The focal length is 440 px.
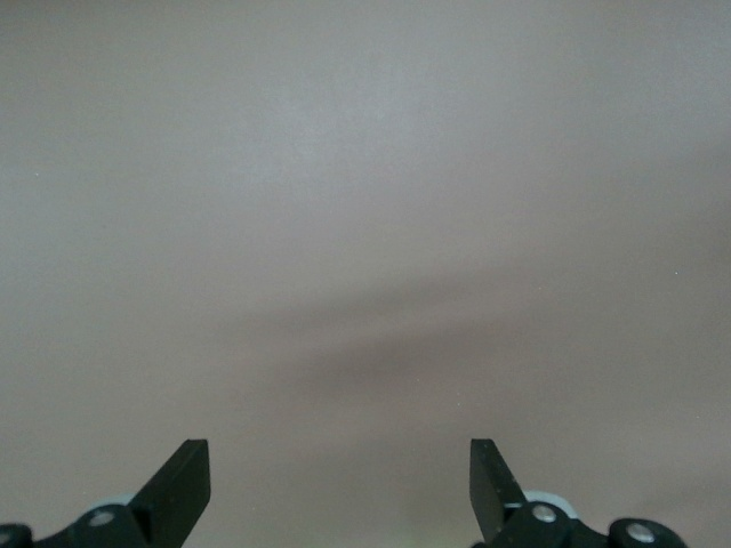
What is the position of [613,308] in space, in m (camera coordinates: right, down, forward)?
(0.336, 0.041, 0.604)

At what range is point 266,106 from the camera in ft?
1.760

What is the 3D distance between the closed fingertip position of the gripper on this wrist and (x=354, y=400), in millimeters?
467

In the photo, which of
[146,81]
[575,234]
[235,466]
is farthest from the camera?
[235,466]

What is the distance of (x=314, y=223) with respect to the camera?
22.32 inches

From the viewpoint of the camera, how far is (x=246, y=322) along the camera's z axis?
59.0 cm

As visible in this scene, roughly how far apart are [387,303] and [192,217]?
27.4cm

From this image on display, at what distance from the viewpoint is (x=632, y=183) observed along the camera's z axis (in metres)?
0.570

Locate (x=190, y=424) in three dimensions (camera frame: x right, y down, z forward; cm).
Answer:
(-25.1, 20.4, 61.7)

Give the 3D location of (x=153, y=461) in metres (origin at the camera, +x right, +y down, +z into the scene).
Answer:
(-0.307, 0.261, 0.627)

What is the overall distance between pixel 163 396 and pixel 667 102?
765 mm

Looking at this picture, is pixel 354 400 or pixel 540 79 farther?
pixel 354 400

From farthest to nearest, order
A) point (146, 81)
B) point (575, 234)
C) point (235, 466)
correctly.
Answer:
point (235, 466) → point (575, 234) → point (146, 81)

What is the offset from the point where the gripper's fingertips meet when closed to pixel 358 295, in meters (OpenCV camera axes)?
(-0.004, -0.041, 0.424)

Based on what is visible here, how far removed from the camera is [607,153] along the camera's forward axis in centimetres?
56.2

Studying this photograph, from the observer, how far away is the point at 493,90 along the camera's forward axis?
21.32 inches

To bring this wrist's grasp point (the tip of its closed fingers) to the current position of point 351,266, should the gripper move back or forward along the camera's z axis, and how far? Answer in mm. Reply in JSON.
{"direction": "forward", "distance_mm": 415}

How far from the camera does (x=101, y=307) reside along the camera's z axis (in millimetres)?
579

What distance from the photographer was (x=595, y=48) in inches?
21.08

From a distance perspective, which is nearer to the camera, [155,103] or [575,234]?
[155,103]

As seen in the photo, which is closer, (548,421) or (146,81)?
(146,81)

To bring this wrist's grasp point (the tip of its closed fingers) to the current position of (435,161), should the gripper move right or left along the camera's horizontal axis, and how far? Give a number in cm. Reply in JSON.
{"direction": "right", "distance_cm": 9.4}

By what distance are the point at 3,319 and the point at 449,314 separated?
58.9 cm

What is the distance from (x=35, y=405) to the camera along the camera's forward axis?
0.603 meters

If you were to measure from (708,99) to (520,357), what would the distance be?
40.4 cm

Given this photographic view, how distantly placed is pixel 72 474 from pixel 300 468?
0.325 m

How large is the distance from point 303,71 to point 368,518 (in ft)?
2.056
